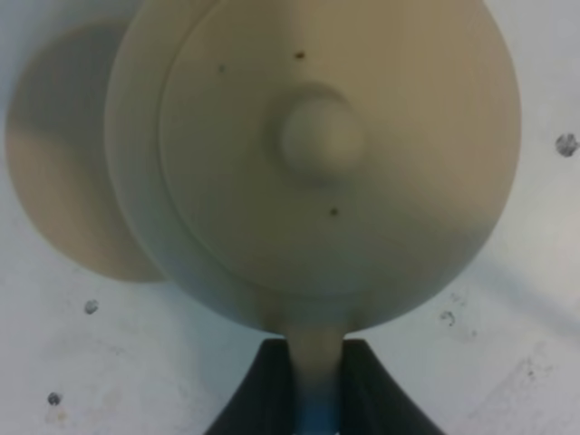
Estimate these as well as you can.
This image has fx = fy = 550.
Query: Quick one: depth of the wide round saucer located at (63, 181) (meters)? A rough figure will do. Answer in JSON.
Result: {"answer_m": 0.24}
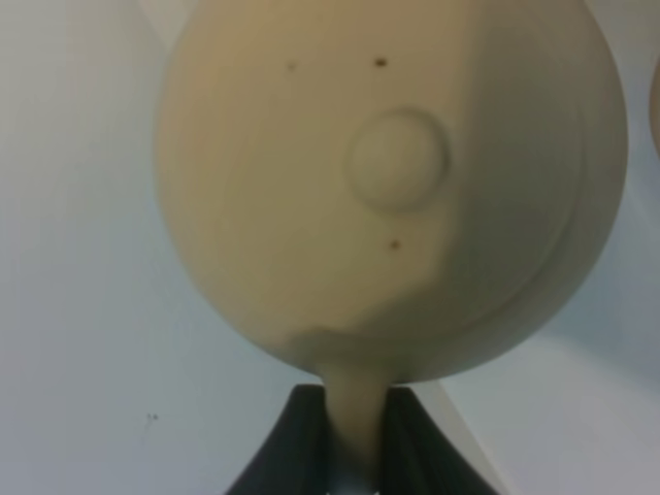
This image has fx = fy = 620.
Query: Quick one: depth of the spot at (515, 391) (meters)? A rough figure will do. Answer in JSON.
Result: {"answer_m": 0.27}
